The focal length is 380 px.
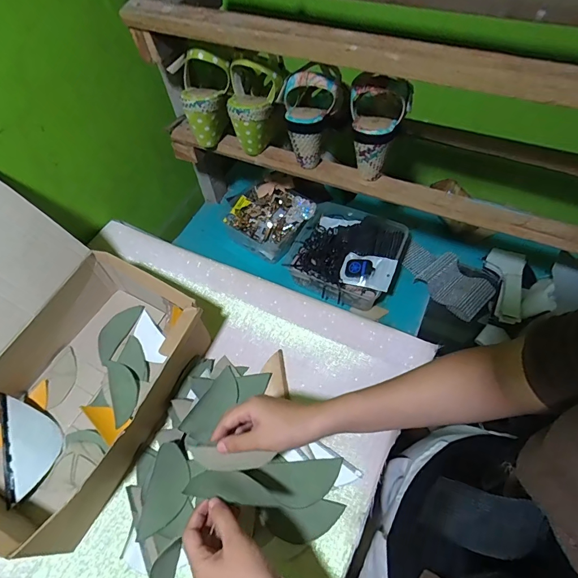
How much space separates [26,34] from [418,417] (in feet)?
2.161

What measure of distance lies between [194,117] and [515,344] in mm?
538

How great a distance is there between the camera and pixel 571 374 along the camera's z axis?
10.98 inches

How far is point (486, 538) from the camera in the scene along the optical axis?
236 millimetres

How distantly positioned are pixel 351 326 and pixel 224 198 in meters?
0.499

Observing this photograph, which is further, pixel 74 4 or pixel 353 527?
pixel 74 4

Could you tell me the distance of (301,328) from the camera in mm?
591

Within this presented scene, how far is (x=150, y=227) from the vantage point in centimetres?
85.0

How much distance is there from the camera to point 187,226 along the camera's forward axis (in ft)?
2.928

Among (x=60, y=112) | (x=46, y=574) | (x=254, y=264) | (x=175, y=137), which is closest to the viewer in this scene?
(x=46, y=574)

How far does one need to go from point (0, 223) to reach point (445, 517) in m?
0.581

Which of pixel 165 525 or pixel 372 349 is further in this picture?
pixel 372 349

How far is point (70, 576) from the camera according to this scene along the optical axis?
0.452 m

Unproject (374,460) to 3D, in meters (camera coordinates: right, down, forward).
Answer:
(0.110, 0.221, 0.494)

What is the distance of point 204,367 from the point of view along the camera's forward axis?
0.560 meters

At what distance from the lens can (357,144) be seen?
1.759ft

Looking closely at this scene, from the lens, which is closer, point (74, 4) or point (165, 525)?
point (165, 525)

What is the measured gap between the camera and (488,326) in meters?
0.672

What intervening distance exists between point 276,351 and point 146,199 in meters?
0.474

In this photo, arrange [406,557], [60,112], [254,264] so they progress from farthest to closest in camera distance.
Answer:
[254,264] > [60,112] > [406,557]

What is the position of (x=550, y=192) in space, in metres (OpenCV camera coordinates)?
(0.550, -0.204, 0.806)

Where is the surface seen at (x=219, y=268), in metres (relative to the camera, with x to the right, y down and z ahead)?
(-0.119, -0.034, 0.651)

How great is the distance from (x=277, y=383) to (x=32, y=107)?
20.46 inches
